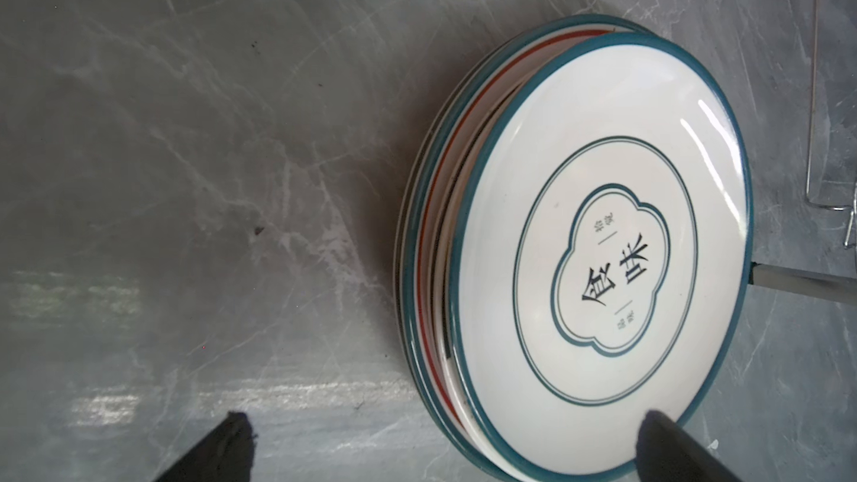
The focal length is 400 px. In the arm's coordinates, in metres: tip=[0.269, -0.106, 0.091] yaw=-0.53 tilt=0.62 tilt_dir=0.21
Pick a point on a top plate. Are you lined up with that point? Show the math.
Top plate: at (601, 251)
Spot straight below the gripper: (362, 327)
Gap right in the image ~ 0.102 m
Gap up in the image ~ 0.026 m
Image right, in the arm's axes = (cos(yaw), sin(yaw)) = (cos(-0.53), sin(-0.53)) = (0.863, -0.506)
Image up, in the arm's axes = (-sin(yaw), cos(yaw)) = (0.506, 0.863)
Move = gap right * image right + gap up * image up = 0.102 * (0.863, -0.506) + 0.026 * (0.506, 0.863) = (0.101, -0.029) m
New position = tip + move = (0.269, -0.106) + (0.101, -0.029) = (0.370, -0.135) m
Length of the move = sqrt(0.101**2 + (-0.029)**2) = 0.105 m
Lined up (within 0.02 m)? 0.105 >= 0.02, so no
